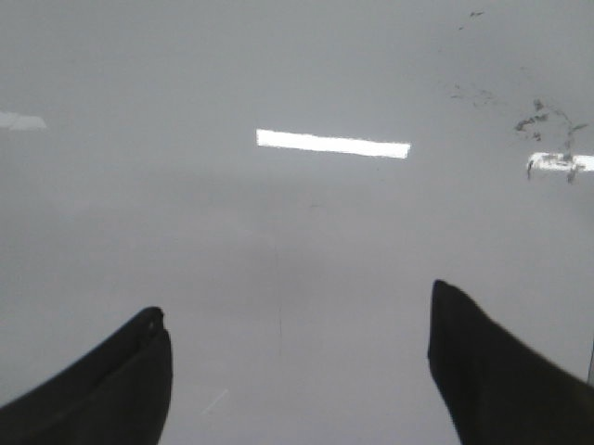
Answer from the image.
- pixel [237, 37] depth value: 32.8 cm
- farther object (pixel [126, 342] | pixel [213, 330]): Pixel [213, 330]
- camera range to pixel [288, 291]: 34.5 cm
- pixel [262, 15] camera range: 32.6 cm
